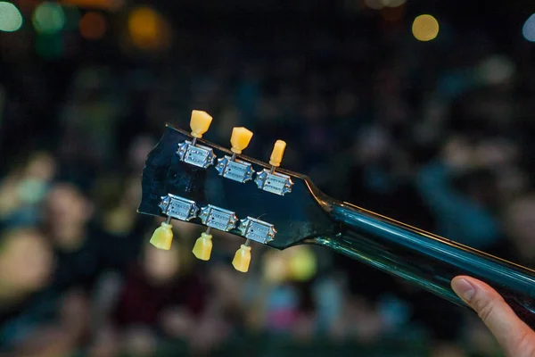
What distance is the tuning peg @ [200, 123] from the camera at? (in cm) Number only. 52.8
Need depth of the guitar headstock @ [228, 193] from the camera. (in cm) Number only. 56.2
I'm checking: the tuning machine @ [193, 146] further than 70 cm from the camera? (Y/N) N
